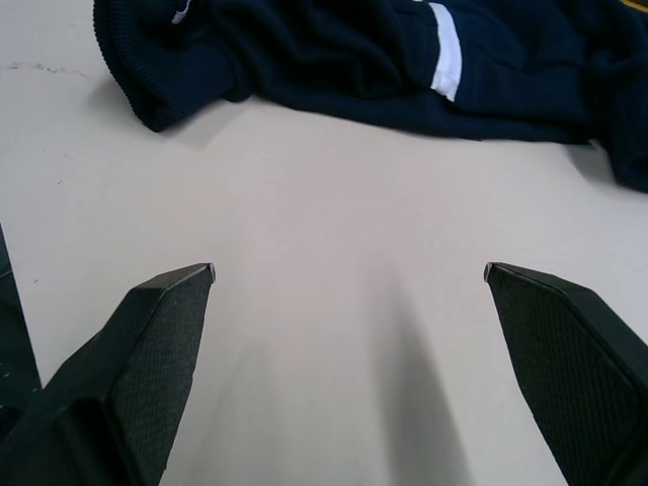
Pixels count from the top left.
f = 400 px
From the lens, the point at column 241, row 84 is about 210 mm away.
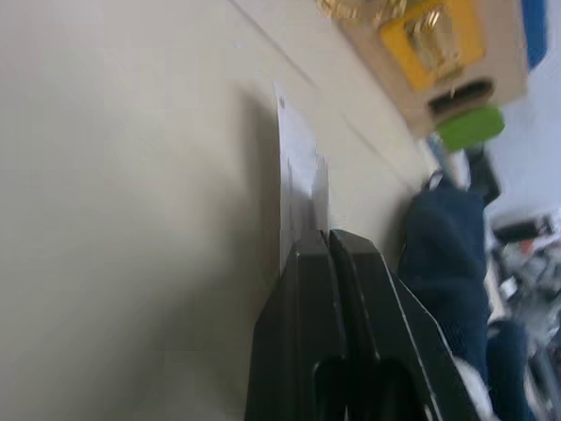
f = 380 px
From the lens, the point at column 295, row 206 is about 114 mm away.
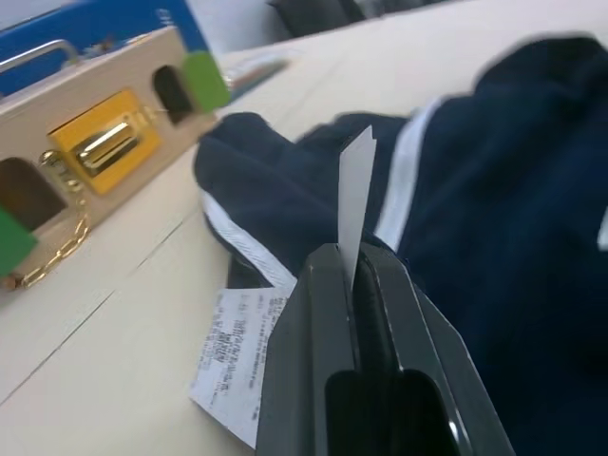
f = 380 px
From the lens, the point at column 114, row 292 is about 259 mm away.
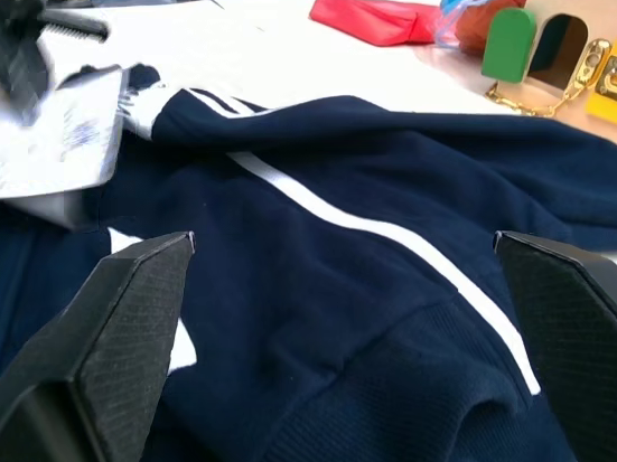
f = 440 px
From the lens, the point at column 466, row 209 is about 246 mm away.
